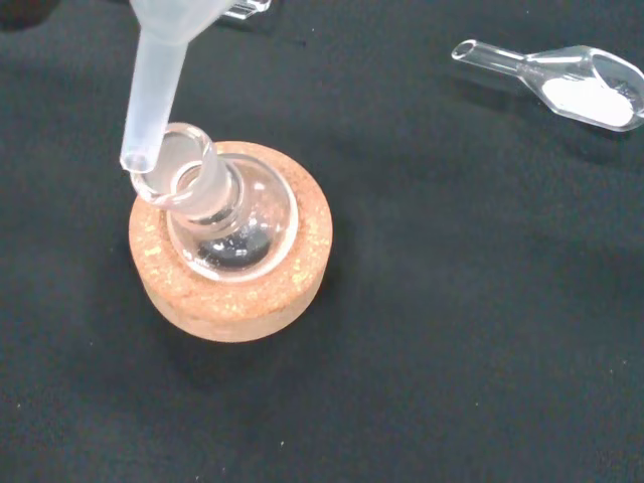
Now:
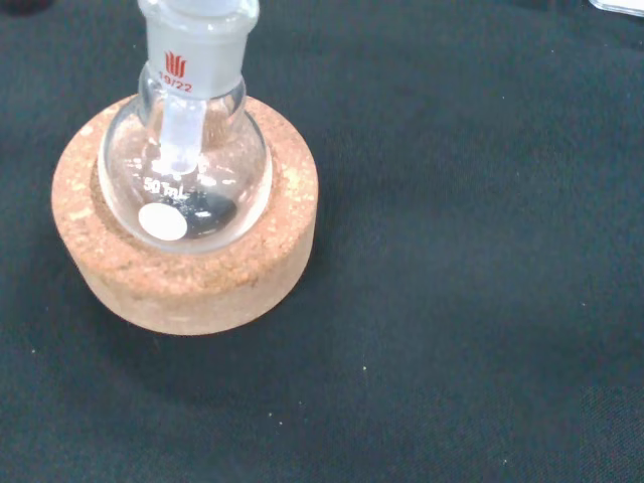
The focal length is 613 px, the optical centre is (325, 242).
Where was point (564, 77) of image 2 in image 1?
[571, 144]
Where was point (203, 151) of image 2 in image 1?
[235, 211]
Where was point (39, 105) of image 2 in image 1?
[102, 125]
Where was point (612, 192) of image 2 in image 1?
[593, 262]
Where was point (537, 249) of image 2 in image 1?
[516, 307]
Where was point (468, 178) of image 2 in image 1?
[466, 234]
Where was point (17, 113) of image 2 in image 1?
[82, 131]
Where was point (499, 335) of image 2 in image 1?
[468, 382]
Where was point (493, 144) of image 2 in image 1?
[494, 203]
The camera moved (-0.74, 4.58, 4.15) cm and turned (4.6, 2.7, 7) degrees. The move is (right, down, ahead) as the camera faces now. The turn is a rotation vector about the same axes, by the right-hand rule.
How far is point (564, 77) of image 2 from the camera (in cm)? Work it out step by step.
In image 1: (571, 144)
Lens distortion: small
With the camera's turn undone = (571, 144) rotated by (-4.6, -2.7, -7) degrees = (525, 168)
Shift in y = 168 - 77 = 91 px
Pixels from centre = 168 - 242 = -74 px
Depth = (focal length * move down - pixels from centre * move ahead) / shift = (613 * 4.58 - (-74) * 4.15) / 91 = (2807.54 - (-307.1)) / 91 = 3114.64 / 91 = 34.2 cm
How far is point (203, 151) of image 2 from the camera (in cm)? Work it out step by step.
In image 1: (235, 211)
Lens distortion: small
With the camera's turn undone = (235, 211) rotated by (-4.6, -2.7, -7) degrees = (205, 273)
Shift in y = 273 - 151 = 122 px
Pixels from centre = 273 - 242 = 31 px
Depth = (focal length * move down - pixels from centre * move ahead) / shift = (613 * 4.58 - 31 * 4.15) / 122 = (2807.54 - 128.65) / 122 = 2678.89 / 122 = 22.0 cm
